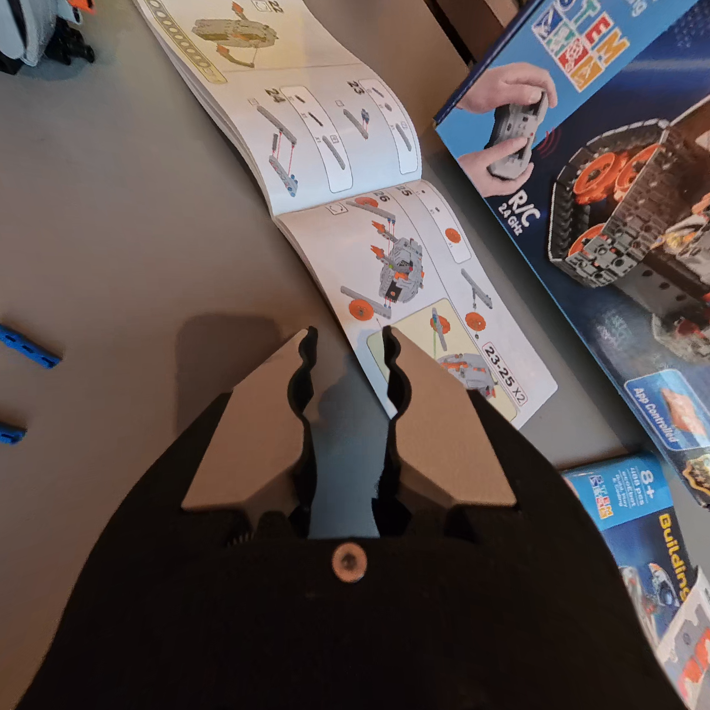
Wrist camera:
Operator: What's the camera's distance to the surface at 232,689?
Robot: 0.038 m
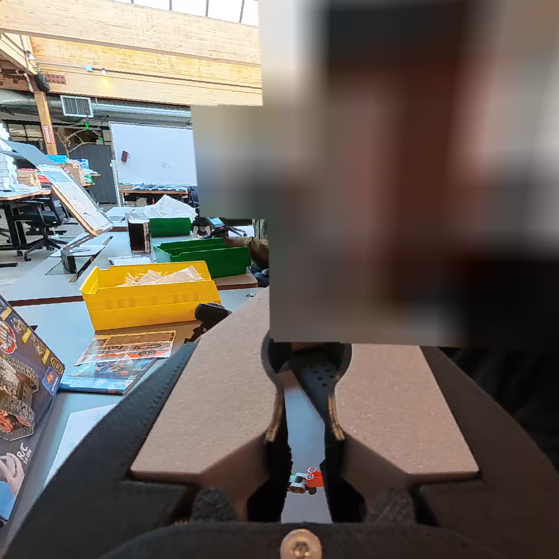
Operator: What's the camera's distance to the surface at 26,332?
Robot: 0.586 m
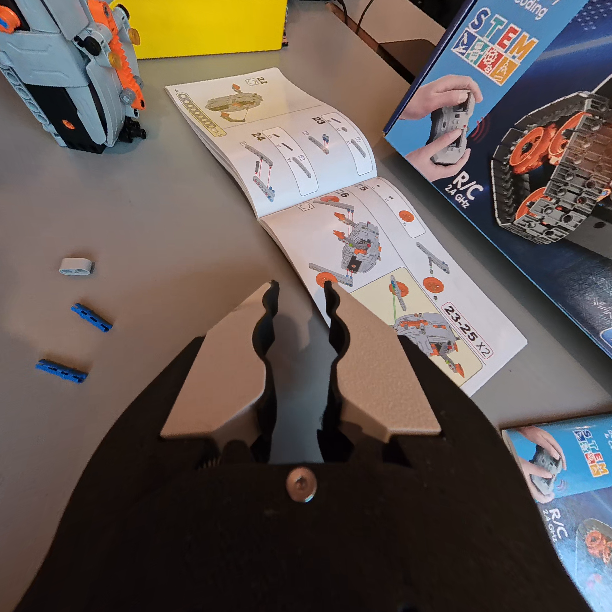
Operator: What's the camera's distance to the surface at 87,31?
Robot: 0.148 m
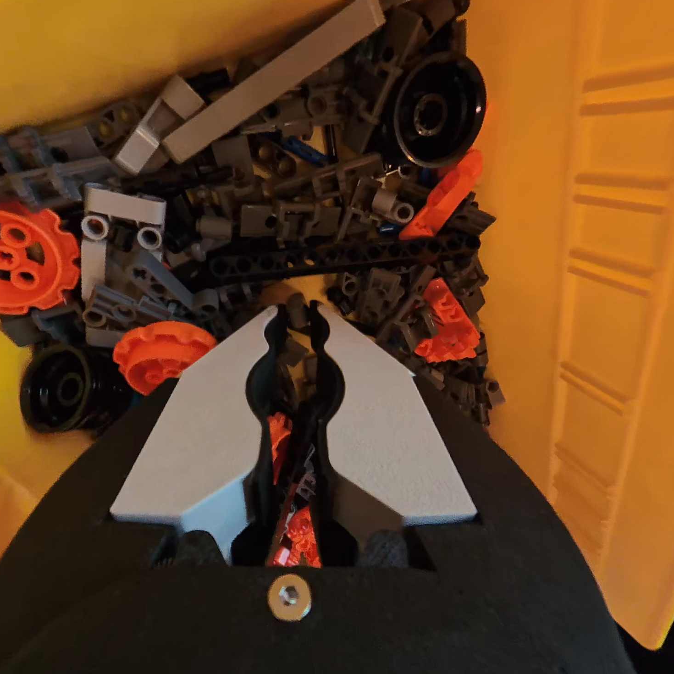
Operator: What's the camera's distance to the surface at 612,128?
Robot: 0.102 m
